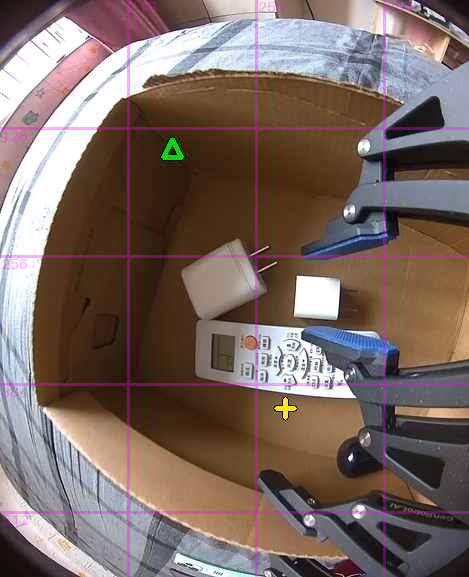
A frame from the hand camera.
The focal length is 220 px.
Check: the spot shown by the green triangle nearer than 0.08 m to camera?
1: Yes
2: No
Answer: 2: No
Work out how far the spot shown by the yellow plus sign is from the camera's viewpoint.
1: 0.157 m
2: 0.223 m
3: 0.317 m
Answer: 1: 0.157 m
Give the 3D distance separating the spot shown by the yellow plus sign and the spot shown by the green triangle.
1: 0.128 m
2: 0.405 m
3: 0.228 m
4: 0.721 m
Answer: 3: 0.228 m
